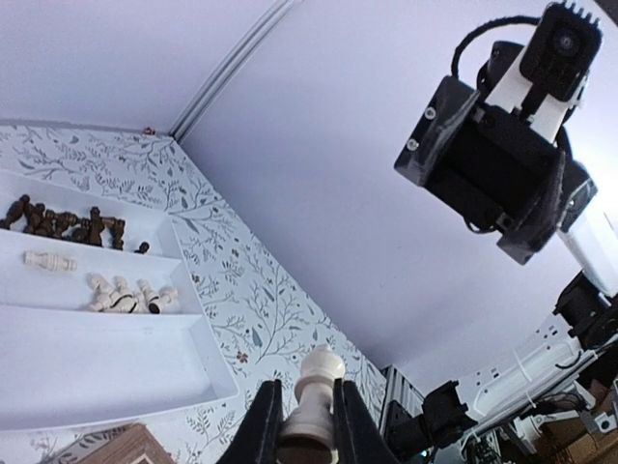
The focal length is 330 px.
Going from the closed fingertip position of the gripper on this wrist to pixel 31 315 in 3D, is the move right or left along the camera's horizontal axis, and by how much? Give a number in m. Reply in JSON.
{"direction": "left", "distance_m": 0.232}

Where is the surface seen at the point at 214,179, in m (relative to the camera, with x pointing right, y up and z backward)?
(-0.209, 0.111, -0.732)

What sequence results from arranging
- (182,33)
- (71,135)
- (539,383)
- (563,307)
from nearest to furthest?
(563,307)
(71,135)
(182,33)
(539,383)

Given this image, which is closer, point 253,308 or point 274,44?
point 253,308

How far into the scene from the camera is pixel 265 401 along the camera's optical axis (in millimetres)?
79

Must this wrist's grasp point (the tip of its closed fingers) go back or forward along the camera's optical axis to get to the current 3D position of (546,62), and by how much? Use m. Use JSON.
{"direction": "forward", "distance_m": 0.037}

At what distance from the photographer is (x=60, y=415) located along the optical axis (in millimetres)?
183

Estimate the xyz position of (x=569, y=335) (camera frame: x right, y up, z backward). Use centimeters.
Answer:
(35.5, -14.6, -32.9)

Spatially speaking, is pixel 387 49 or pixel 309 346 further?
pixel 387 49

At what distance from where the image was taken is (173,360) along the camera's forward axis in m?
0.31

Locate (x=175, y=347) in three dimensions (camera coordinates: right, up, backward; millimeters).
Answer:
(-144, -132, -327)

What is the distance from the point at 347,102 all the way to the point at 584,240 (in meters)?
0.49

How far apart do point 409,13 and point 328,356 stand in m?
0.68

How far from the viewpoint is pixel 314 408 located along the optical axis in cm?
8.0

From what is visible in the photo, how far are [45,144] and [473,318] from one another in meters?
0.82

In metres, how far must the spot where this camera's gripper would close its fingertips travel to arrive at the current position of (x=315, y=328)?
0.50

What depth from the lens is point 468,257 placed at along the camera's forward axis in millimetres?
588

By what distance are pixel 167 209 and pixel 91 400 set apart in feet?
1.10

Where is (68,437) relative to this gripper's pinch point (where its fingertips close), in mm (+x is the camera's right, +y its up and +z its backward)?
(-188, -114, -82)

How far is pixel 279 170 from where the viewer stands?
681mm

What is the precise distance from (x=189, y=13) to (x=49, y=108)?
0.29 meters

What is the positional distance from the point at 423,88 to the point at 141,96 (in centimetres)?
54.8

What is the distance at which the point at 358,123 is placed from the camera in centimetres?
61.7

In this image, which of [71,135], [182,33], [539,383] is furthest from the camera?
[539,383]

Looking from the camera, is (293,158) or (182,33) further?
(293,158)

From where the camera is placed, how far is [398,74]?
578mm

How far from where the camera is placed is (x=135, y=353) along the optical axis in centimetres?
28.4
